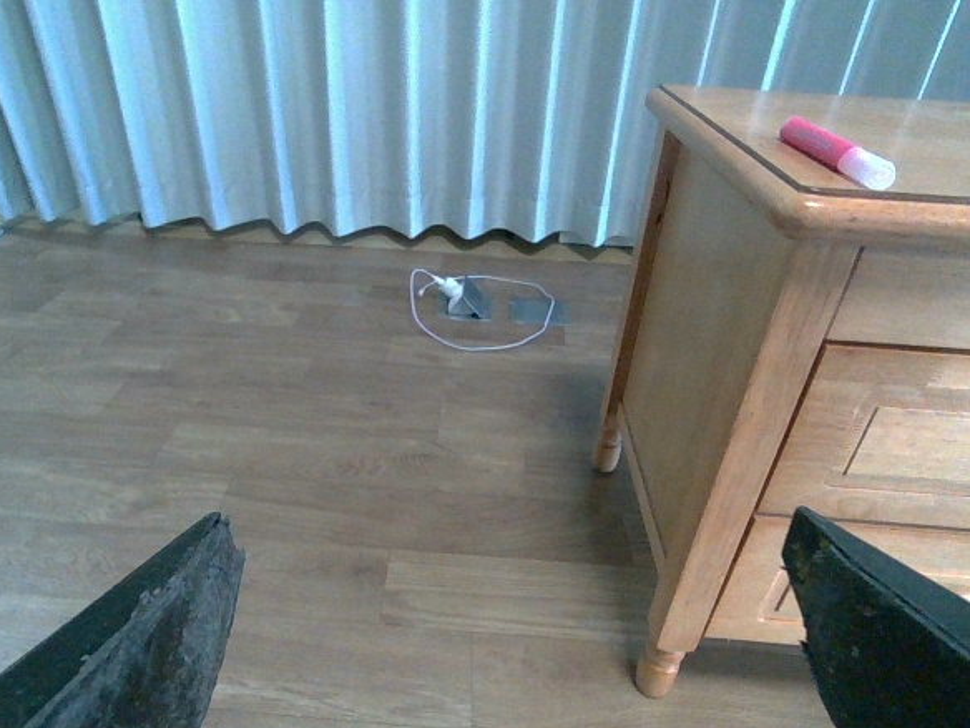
Prompt: What is the depth value of the pink marker at x=839, y=153?
a: 0.398 m
b: 0.848 m
Response: a

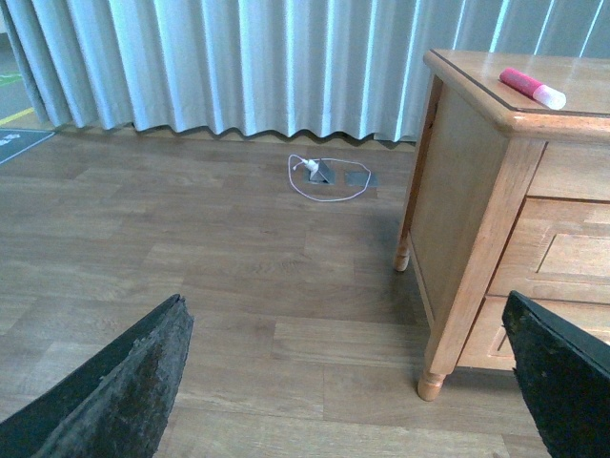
Prompt: What is the depth value of the pink marker at x=554, y=99?
a: 0.370 m
b: 0.174 m
c: 0.082 m
d: 0.786 m
Response: a

